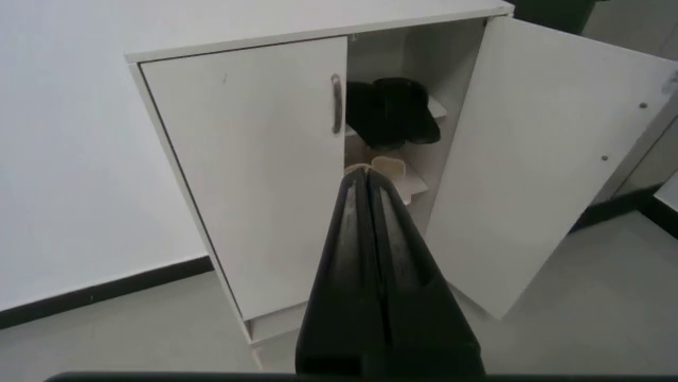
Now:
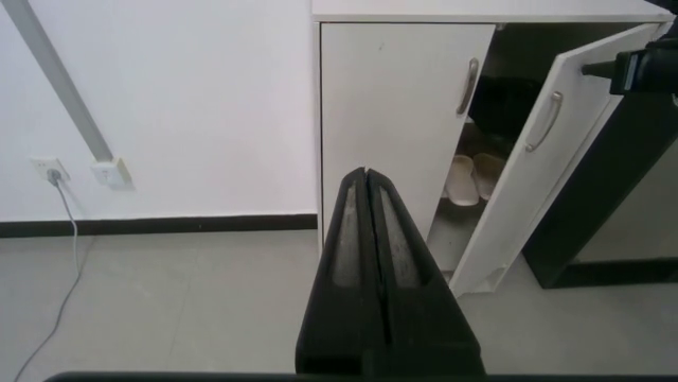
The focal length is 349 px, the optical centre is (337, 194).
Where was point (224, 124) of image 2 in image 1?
[89, 178]
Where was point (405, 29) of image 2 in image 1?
[245, 55]
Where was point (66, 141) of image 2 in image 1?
out of view
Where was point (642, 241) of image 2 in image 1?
hidden
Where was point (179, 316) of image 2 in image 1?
out of view
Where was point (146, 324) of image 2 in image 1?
out of view
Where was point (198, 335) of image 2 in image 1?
out of view
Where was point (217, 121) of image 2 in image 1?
[80, 176]
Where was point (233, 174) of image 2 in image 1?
[119, 229]
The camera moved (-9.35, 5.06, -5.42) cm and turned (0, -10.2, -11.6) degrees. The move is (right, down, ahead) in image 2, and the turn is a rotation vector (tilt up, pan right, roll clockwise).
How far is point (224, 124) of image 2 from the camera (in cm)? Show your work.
In image 1: (89, 178)
Lens distortion: small
Without the rotation = (89, 178) rotated by (0, 10.2, 11.6) degrees = (180, 141)
Parallax in x = 180 - 224 = -44 px
Pixels from centre = 180 - 337 = -157 px
Depth = (focal length * move right - pixels from centre * move ahead) / parallax = (349 * (-9.35) - (-157) * (-5.42)) / (-44) = (-3263.15 - 850.94) / (-44) = -4114.09 / (-44) = 93.5 cm
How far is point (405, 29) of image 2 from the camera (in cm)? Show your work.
In image 1: (245, 55)
Lens distortion: small
Without the rotation = (245, 55) rotated by (0, 10.2, 11.6) degrees = (337, 49)
Parallax in x = 337 - 405 = -68 px
Pixels from centre = 337 - 337 = 0 px
Depth = (focal length * move right - pixels from centre * move ahead) / parallax = (349 * (-9.35) - 0 * (-5.42)) / (-68) = (-3263.15 - 0) / (-68) = -3263.15 / (-68) = 48.0 cm
